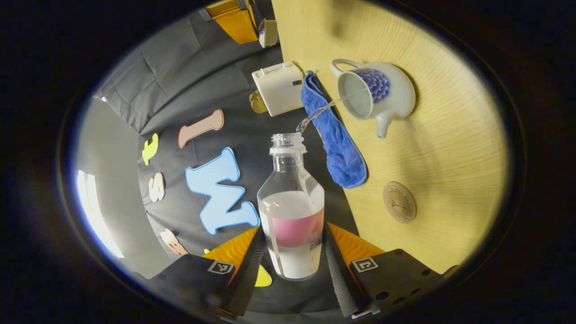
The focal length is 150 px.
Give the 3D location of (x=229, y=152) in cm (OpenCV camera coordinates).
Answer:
(-23.5, -5.3, 53.3)

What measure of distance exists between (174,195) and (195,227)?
0.221 m

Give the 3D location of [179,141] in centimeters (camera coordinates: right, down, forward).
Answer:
(-56.6, -13.1, 58.4)

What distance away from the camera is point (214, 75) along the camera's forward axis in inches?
19.60

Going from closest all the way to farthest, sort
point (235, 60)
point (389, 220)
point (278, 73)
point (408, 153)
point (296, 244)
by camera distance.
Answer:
point (296, 244)
point (408, 153)
point (389, 220)
point (278, 73)
point (235, 60)

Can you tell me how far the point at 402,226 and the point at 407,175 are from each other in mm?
127

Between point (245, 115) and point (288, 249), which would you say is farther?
point (245, 115)

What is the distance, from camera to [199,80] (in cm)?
49.2

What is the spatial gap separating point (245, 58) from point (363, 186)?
2.507 ft

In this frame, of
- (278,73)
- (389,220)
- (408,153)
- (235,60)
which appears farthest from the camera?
(235,60)

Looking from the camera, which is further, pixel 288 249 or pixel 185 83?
pixel 185 83

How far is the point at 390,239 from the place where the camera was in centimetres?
23.1

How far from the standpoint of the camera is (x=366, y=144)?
240 millimetres

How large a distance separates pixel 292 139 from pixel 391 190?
218 mm

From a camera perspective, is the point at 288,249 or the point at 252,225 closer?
the point at 288,249

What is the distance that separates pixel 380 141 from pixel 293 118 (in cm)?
39.0

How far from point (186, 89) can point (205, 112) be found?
213mm

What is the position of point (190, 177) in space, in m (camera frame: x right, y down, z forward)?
(-0.457, 0.073, 0.553)

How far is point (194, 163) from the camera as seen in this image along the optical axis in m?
0.558

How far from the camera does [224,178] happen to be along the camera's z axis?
0.527 m

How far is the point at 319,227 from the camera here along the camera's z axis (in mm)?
103

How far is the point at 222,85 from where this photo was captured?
0.527 meters

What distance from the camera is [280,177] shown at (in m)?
0.104
